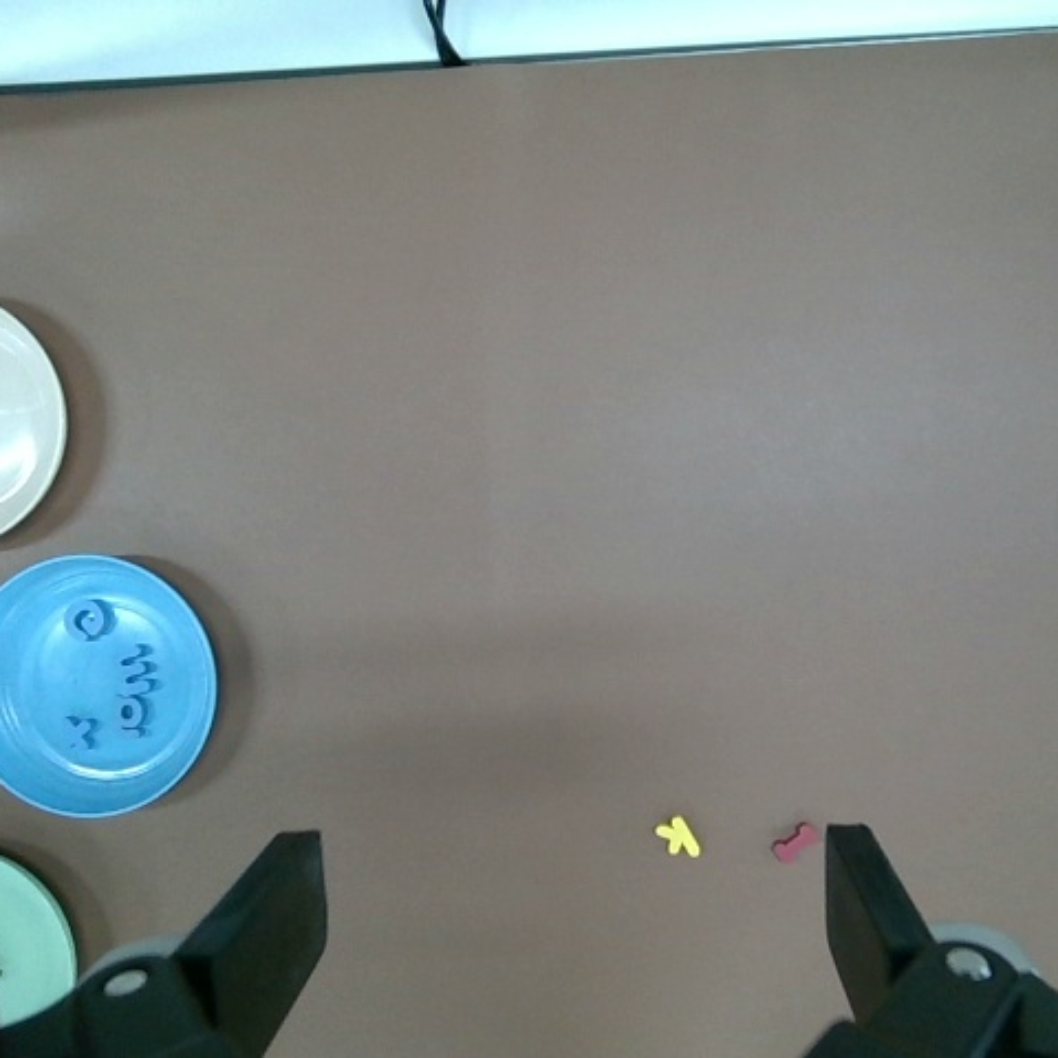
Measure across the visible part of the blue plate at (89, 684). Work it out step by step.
Physical size: about 19.6 cm
Opposite edges: (88, 556), (88, 816)
Apparent size = 816 - 556 = 260 px
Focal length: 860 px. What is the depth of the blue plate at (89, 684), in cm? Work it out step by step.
Depth = focal length * physical size / apparent size = 860 * 19.6 / 260 = 64.8 cm
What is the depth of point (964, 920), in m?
0.634
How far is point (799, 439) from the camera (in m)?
0.635
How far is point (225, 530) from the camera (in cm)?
65.2
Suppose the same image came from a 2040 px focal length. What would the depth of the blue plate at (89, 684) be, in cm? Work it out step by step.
Depth = focal length * physical size / apparent size = 2040 * 19.6 / 260 = 153.8 cm
